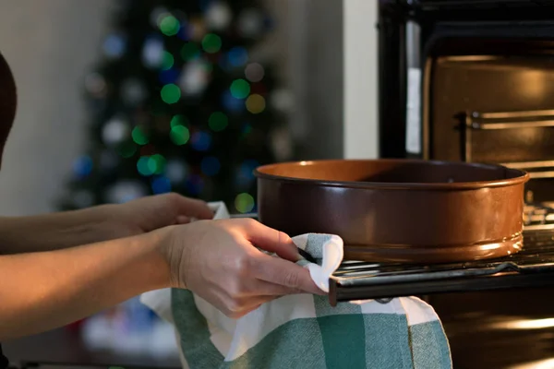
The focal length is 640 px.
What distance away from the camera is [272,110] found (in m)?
2.80

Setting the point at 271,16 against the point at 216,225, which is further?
the point at 271,16

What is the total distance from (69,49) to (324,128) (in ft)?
4.67

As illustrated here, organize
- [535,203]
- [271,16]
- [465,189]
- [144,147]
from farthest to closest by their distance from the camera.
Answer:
[271,16], [144,147], [535,203], [465,189]

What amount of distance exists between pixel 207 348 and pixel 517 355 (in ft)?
1.19

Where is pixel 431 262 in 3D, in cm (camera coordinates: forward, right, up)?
(61, 15, -7)

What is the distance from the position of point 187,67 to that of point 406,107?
1863 mm

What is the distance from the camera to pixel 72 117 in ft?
11.3

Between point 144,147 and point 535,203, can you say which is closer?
point 535,203

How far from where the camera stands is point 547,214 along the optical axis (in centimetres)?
84

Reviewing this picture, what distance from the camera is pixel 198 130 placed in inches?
109

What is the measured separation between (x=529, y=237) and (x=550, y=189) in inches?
13.1

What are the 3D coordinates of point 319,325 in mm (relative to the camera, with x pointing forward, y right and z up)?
(635, 42, -140)

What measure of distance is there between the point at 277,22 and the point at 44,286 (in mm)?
2953

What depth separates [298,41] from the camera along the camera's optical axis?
3.53 m

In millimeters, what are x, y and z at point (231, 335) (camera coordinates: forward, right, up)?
(775, -56, -183)

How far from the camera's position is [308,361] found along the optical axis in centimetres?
63

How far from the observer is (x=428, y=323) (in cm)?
60

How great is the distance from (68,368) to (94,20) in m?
2.51

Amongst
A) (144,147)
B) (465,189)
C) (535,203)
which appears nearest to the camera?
(465,189)

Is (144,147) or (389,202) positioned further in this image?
(144,147)

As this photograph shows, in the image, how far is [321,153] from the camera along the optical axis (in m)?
3.34

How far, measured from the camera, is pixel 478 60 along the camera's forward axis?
0.92m
